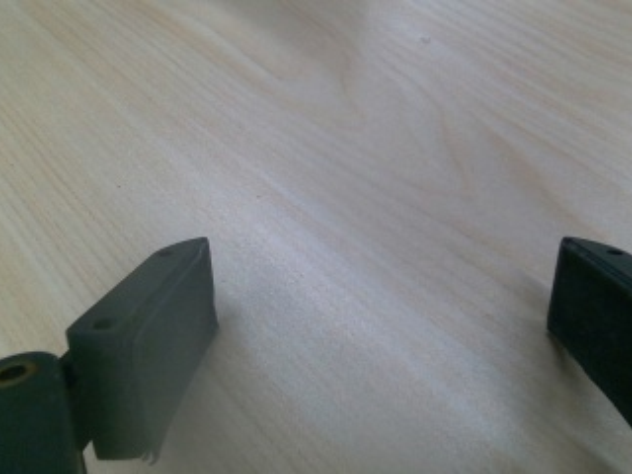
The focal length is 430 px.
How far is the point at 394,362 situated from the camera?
0.321ft

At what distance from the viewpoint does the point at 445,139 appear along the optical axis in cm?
12.7

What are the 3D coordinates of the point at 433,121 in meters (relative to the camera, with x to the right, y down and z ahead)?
(0.036, -0.036, 0.130)

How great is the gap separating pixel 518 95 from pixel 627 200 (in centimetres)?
4.6

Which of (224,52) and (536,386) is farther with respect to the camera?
(224,52)

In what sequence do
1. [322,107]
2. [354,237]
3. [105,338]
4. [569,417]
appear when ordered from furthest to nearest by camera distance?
[322,107] → [354,237] → [569,417] → [105,338]

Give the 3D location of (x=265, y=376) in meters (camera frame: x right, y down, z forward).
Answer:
(-0.011, 0.032, 0.099)

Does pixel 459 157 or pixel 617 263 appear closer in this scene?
pixel 617 263

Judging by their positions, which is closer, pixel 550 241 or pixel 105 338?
pixel 105 338

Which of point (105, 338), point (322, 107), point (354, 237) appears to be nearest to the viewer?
point (105, 338)

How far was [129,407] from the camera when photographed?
0.210ft

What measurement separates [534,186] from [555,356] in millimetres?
47

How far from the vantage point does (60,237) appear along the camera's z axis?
0.120 m

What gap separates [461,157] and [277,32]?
0.269 feet

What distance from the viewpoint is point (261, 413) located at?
0.095 m

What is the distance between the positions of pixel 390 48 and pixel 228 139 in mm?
65

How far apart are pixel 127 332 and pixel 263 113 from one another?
91 mm

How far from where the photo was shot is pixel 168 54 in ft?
0.501

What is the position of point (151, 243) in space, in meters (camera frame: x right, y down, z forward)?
(-0.044, 0.002, 0.117)

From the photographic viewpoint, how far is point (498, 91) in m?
0.135

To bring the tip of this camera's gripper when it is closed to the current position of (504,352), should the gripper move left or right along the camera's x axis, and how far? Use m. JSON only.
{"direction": "right", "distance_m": 0.028}

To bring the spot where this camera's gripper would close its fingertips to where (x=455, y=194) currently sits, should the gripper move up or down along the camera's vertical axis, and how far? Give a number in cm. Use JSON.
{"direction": "up", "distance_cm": 1.8}

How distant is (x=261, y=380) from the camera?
98 millimetres

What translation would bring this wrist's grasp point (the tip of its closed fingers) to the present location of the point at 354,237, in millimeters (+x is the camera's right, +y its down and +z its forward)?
(-6, -6, 2)

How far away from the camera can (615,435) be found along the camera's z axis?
87mm

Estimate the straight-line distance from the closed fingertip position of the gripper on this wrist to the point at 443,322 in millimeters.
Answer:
23
